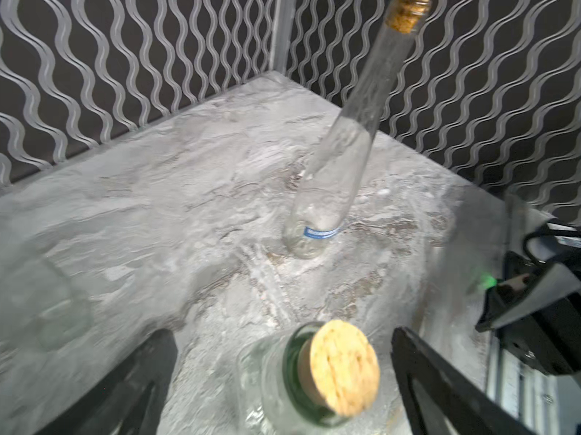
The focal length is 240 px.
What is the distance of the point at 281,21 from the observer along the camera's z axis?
0.70m

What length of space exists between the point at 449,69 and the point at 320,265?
1.701 ft

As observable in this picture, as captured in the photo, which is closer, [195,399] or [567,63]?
[195,399]

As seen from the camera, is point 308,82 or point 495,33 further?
point 308,82

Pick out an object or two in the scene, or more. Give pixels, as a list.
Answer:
- cork (338, 367)
- blue band (320, 234)

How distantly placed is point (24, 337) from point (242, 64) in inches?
27.42

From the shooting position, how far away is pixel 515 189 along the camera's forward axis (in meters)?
0.60

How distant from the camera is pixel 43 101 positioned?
14.78 inches

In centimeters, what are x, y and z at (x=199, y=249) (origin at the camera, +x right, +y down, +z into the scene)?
(-14.1, 4.6, 37.9)

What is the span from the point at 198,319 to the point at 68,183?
31.1 cm

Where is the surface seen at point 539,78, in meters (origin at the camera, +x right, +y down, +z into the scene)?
(0.485, -0.253, 0.471)

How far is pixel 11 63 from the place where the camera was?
0.33m

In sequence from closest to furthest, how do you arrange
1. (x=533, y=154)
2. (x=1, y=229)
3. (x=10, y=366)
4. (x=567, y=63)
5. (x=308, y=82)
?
(x=10, y=366), (x=1, y=229), (x=567, y=63), (x=533, y=154), (x=308, y=82)

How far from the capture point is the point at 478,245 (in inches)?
19.58

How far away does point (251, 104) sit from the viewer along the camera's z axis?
626 mm

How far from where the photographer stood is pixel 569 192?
1.793 ft

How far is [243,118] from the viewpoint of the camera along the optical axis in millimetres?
585

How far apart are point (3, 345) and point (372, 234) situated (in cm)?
51.9
